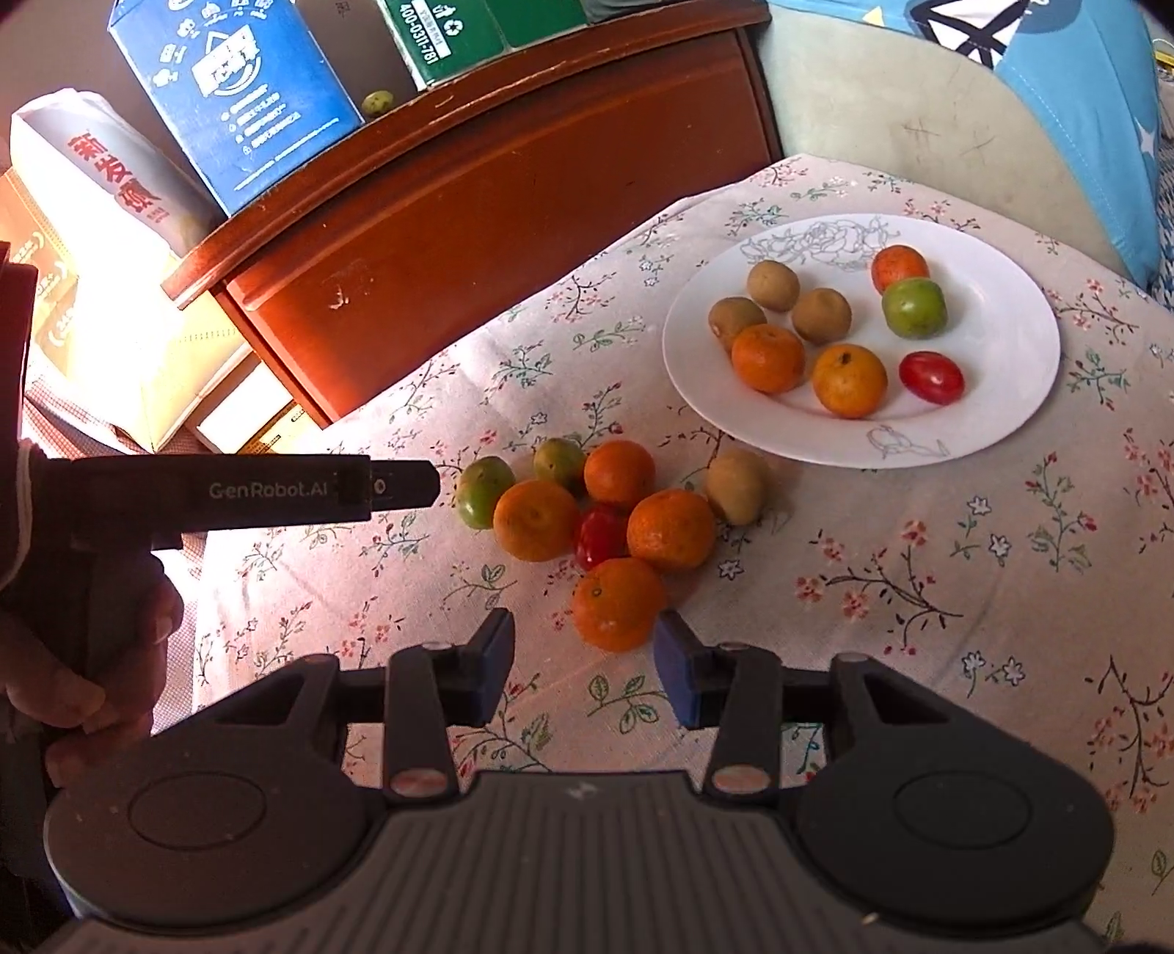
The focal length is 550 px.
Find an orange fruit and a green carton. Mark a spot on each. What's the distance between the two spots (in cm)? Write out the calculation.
Orange fruit: pixel (617, 604), depth ≈ 17.6 cm
Green carton: pixel (442, 41), depth ≈ 24.2 cm
Gap across the image ≈ 32.7 cm
Depth gap = 24.2 - 17.6 = 6.6 cm
Distance = sqrt(gap across the image^2 + depth gap^2) = sqrt(32.7^2 + 6.6^2) = 33.4 cm
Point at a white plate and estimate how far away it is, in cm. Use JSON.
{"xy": [1000, 336], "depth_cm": 19.0}
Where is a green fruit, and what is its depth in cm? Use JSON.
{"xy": [915, 303], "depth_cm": 19.8}
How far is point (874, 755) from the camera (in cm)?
5.6
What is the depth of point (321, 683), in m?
0.076
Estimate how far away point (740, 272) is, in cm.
28.7
